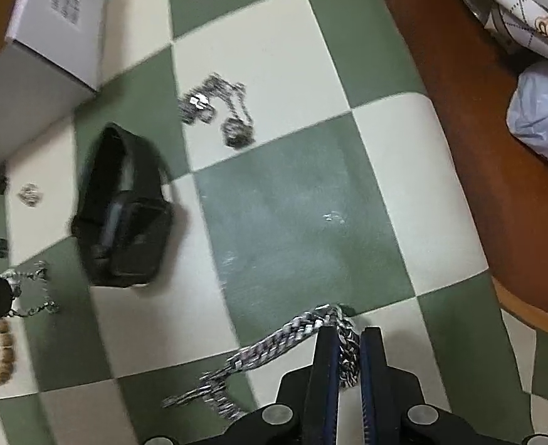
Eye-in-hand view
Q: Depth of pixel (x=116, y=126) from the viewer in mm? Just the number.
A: 171
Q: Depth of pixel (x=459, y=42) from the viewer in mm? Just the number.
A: 581
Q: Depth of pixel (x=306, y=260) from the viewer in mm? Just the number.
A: 153
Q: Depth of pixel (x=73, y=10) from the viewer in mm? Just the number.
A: 185
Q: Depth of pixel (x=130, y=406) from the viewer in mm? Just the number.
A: 172
